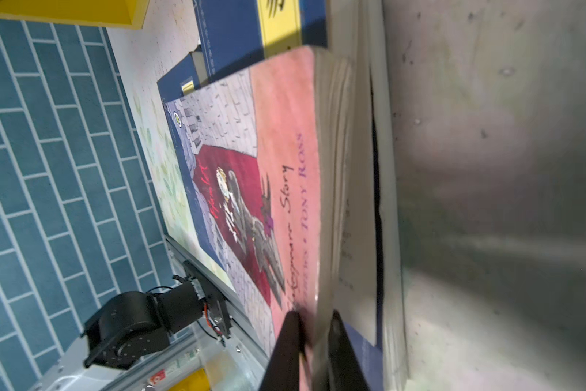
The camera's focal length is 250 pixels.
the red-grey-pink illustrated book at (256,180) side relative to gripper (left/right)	Left
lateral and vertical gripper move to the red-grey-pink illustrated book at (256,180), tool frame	Left: 2.1 centimetres, up: 3.9 centimetres
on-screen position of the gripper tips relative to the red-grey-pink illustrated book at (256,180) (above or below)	Below
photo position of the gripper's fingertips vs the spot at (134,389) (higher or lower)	Higher
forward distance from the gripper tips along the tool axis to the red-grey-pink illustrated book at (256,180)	3.6 centimetres
